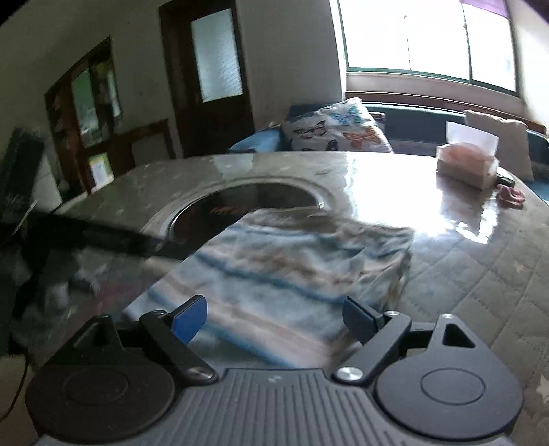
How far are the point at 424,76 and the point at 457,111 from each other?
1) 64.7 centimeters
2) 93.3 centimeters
1
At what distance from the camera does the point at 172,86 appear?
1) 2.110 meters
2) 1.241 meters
1
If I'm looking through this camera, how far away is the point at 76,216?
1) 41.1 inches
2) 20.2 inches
2
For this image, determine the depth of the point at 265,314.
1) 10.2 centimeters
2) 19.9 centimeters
2
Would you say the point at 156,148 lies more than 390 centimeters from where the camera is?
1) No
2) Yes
1
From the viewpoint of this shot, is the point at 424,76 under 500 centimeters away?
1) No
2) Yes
2
